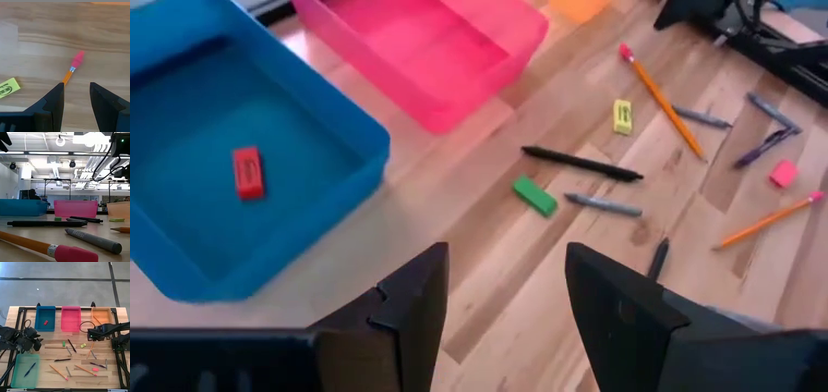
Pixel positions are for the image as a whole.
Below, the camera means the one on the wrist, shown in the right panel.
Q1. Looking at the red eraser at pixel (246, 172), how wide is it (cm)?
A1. 2.4 cm.

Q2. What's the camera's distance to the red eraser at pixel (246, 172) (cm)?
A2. 31.8 cm.

